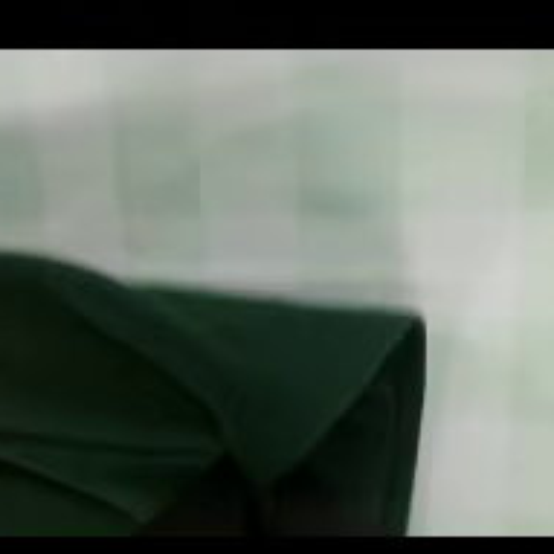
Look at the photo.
Can you tell how far point (262, 178) is from the camera, in inches? Return JSON.
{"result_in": 10.7}
Can you tell how far point (120, 242) is from the camera, in inches? Return JSON.
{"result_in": 11.8}
Can you tell how far point (540, 326) is from the camera, in inches? Return JSON.
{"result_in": 9.7}
